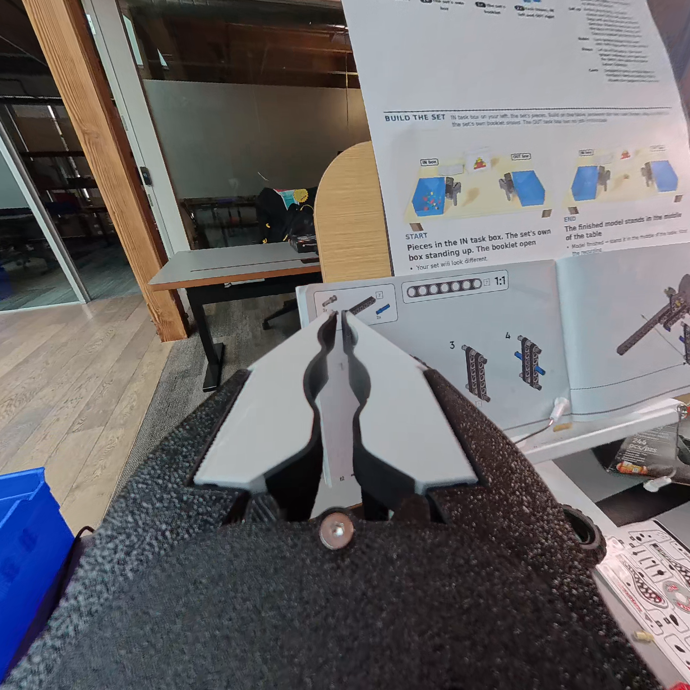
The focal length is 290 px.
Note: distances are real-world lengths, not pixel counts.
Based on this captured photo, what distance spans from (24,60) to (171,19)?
1.916m

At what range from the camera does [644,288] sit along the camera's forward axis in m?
0.230

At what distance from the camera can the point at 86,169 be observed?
142.35 inches

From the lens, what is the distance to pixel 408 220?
190 mm

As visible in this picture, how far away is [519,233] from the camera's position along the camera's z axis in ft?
0.688

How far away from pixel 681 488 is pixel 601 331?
0.983ft

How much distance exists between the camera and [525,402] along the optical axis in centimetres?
21.5

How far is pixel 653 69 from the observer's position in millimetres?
241

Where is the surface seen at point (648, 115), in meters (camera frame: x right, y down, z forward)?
(0.248, -0.187, 0.236)

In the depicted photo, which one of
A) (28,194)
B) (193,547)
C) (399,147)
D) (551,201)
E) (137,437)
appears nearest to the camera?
(193,547)

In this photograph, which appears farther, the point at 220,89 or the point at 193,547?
the point at 220,89

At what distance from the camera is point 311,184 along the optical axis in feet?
10.498

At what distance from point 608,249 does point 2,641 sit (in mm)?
574

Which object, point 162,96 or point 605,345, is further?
point 162,96

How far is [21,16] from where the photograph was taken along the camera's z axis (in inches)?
116.69

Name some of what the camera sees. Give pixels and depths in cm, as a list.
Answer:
- open booklet [485,336]: 20.4 cm
- printed instruction sheet [523,149]: 20.9 cm

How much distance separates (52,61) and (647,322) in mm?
2493

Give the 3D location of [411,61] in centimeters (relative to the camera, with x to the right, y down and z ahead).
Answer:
(4.5, -19.0, 19.4)
